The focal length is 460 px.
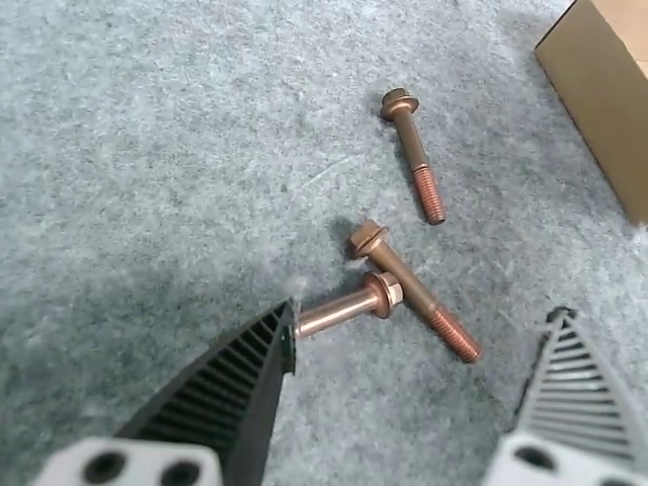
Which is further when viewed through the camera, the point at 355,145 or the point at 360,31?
the point at 360,31

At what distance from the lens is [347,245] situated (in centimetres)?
20.5

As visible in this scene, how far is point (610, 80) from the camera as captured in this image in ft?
0.926

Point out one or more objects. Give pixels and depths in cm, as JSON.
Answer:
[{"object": "box", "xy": [606, 90], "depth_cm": 28.5}]

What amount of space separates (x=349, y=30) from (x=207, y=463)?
273 millimetres

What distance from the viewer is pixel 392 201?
0.742ft

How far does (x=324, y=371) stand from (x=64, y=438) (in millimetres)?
88

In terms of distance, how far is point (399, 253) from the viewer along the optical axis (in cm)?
21.2

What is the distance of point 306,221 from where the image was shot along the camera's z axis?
0.204 metres

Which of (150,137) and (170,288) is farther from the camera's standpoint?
(150,137)

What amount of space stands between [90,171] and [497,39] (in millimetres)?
290

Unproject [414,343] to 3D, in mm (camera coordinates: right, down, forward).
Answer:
(38, 43, 193)

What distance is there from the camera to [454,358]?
0.195 metres

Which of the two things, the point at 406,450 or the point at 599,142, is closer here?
the point at 406,450

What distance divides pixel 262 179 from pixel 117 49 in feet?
0.314

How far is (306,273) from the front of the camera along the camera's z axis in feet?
0.629

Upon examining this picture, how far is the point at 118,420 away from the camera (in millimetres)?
147

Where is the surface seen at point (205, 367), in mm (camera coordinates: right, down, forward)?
(-26, 27, 100)
